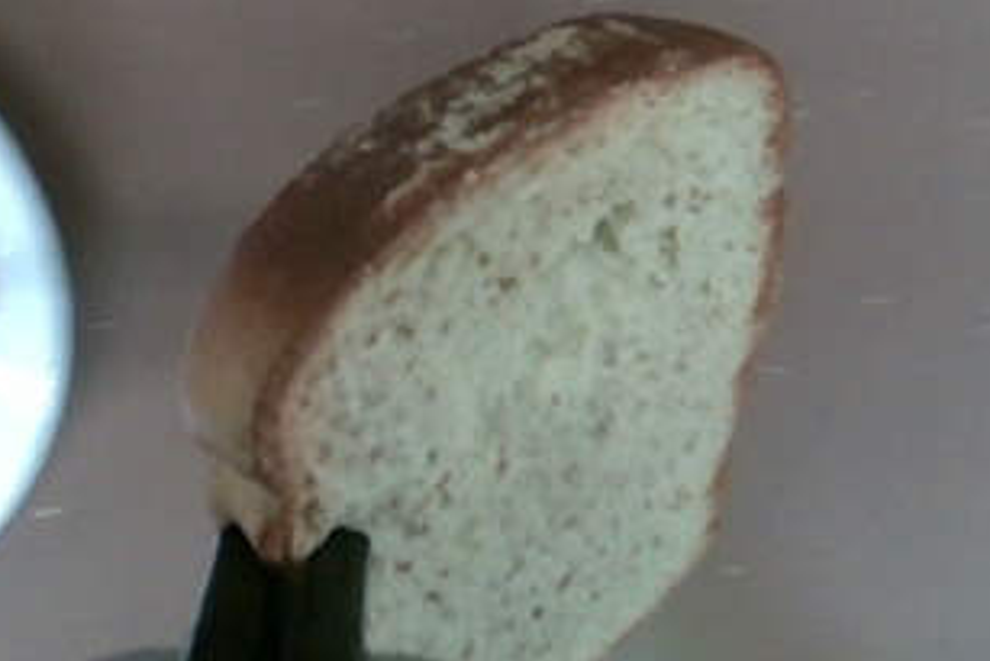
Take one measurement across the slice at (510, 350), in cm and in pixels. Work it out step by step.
Real span ~ 8.9 cm
Edge pixels: (355, 528), (769, 55)
Span in the image = sqrt((769 - 355)**2 + (528 - 55)**2) = 629 px
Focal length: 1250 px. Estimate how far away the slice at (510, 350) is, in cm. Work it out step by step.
Distance from the camera = focal length * real span / span in the image = 1250 * 8.9 / 629 = 17.7 cm
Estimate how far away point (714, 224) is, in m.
0.19
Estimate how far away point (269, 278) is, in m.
0.15
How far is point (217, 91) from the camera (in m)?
0.32
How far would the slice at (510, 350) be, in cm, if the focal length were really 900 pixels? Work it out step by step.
Distance from the camera = focal length * real span / span in the image = 900 * 8.9 / 629 = 12.7 cm
